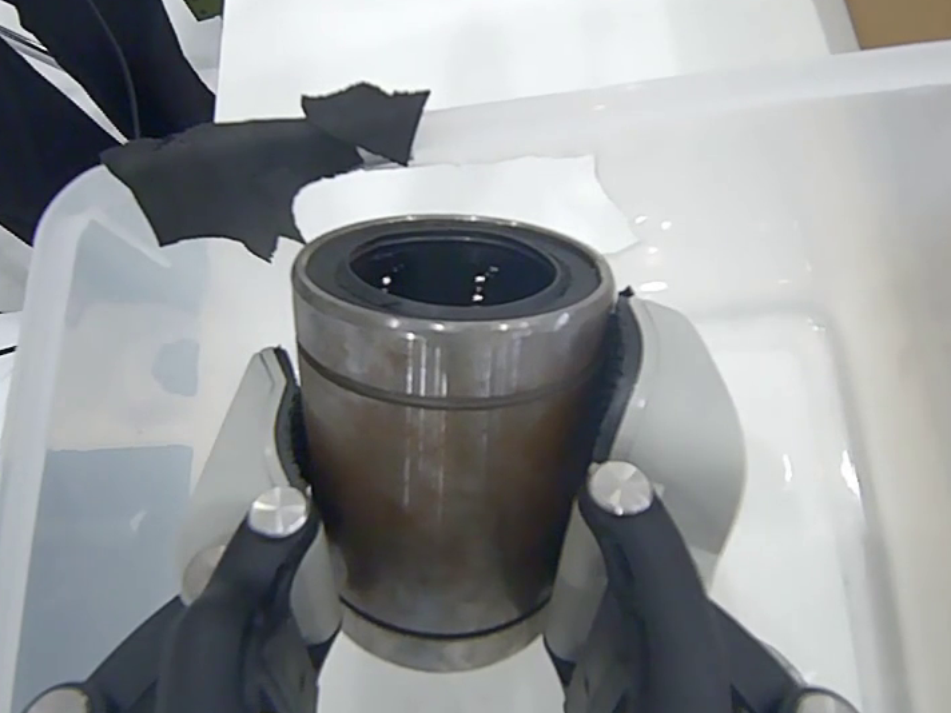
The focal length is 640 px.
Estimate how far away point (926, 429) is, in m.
0.16
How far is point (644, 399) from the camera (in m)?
0.10
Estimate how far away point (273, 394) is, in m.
0.11
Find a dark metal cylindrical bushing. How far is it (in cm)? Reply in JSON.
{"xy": [448, 343], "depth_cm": 8.4}
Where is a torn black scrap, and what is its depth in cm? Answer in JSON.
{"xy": [205, 182], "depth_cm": 12.3}
